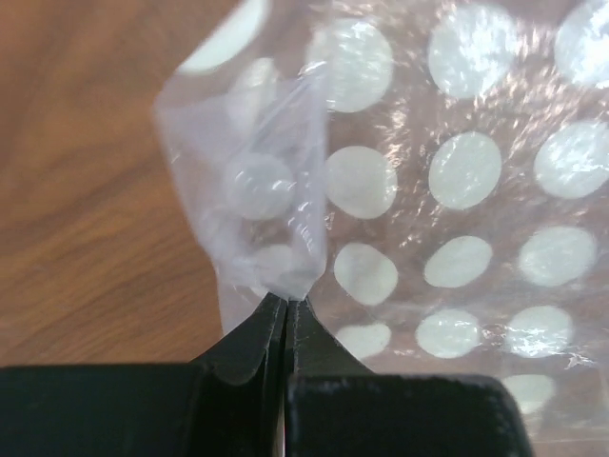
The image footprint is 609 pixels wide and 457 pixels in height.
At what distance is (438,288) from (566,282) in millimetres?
45

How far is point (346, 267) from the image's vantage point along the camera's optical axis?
0.446 feet

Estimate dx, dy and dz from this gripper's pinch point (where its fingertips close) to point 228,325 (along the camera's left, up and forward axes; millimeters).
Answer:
(33, -23, 38)

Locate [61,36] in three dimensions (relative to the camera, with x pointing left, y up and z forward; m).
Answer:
(0.092, 0.072, 0.136)

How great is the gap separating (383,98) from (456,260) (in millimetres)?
62

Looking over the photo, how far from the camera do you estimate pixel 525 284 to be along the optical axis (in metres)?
0.134

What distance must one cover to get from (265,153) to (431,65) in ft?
0.197

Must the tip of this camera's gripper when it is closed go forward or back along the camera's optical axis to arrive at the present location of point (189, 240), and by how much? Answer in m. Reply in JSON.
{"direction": "forward", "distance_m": 0.021}

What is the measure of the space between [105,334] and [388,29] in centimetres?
20.0

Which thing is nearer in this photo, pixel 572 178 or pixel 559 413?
pixel 572 178

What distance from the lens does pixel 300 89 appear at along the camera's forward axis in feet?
0.369

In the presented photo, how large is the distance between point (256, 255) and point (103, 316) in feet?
0.379

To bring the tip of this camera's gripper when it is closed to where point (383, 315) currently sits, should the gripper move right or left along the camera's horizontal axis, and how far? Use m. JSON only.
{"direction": "right", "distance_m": 0.036}

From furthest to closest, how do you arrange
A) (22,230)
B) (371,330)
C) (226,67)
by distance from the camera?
(22,230) → (371,330) → (226,67)

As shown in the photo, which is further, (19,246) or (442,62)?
(19,246)

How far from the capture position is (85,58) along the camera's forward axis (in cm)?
13.8

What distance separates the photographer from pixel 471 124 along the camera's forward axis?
11.8 centimetres

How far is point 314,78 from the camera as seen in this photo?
4.38 inches

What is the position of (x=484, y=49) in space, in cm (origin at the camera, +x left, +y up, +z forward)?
(-5.6, 5.9, 11.9)

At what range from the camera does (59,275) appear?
0.184 meters

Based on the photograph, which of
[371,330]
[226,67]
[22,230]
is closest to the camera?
[226,67]

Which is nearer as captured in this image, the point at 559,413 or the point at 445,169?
the point at 445,169

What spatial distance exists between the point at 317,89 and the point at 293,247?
0.052 m

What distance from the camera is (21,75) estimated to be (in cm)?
14.3

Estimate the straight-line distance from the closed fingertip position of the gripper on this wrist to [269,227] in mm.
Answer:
33

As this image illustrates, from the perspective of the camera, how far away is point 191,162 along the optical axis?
0.129 meters

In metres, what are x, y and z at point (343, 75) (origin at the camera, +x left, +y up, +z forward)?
(-0.010, 0.047, 0.111)
